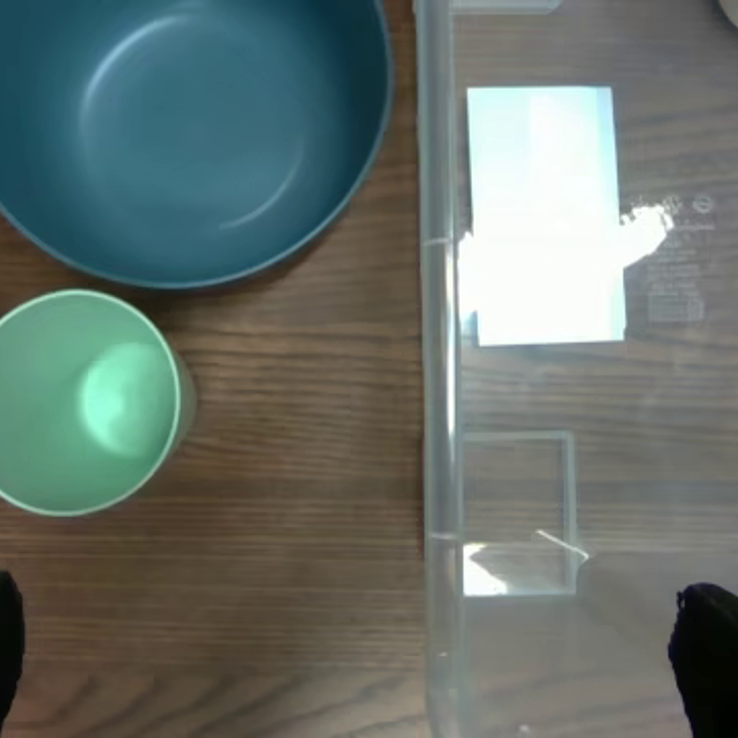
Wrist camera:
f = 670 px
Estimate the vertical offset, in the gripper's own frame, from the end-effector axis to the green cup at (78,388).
Down 6.8 cm.
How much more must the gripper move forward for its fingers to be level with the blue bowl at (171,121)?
26.4 cm.
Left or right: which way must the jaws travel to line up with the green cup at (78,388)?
Left.
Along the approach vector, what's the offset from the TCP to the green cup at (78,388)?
19.7 cm.
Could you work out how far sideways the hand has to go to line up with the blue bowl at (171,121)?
Left 8.7 cm.
